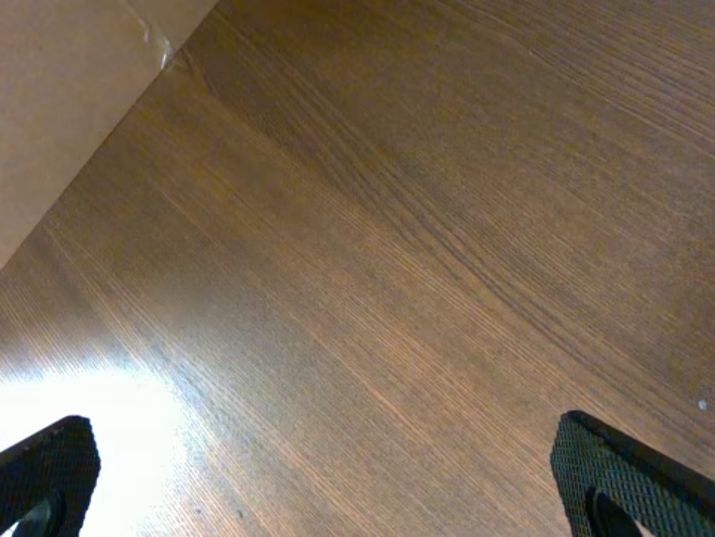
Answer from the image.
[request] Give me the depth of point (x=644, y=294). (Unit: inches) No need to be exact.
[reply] 13 inches
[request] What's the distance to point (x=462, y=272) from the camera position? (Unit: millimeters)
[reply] 357 millimeters
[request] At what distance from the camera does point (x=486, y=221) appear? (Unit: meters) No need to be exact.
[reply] 0.36 meters
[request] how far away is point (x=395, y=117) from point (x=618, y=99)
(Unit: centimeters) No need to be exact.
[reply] 16 centimeters
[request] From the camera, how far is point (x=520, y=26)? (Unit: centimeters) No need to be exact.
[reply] 39 centimeters
